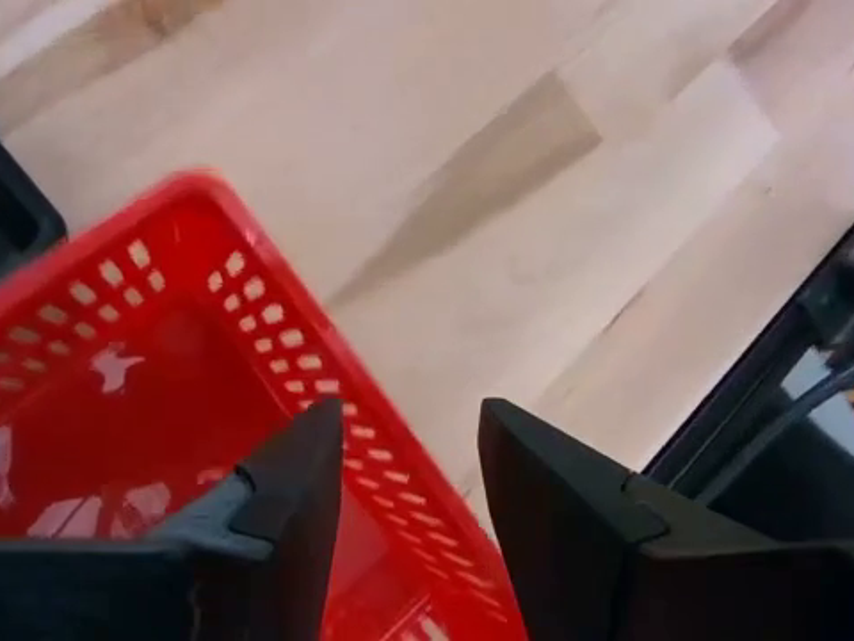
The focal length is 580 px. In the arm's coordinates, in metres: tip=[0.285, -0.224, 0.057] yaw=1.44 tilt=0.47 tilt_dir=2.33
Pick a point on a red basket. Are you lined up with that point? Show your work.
Red basket: at (63, 410)
Spot straight below the gripper: (383, 410)
Offset right in the picture ≈ -0.075 m
Offset up in the picture ≈ -0.004 m
Picture right, in the arm's axes = (cos(yaw), sin(yaw)) = (cos(1.44), sin(1.44)) = (0.130, 0.991)
Picture up, in the arm's axes = (-sin(yaw), cos(yaw)) = (-0.991, 0.130)
Move = offset right × picture right + offset up × picture up = -0.075 × (0.130, 0.991) + (-0.004) × (-0.991, 0.130) = (-0.006, -0.075) m
New position = tip + move = (0.285, -0.224) + (-0.006, -0.075) = (0.279, -0.299) m
Length of the move = √((-0.006)² + (-0.075)²) = 0.075 m
Lined up (within 0.02 m)? 0.075 ≥ 0.02, so no
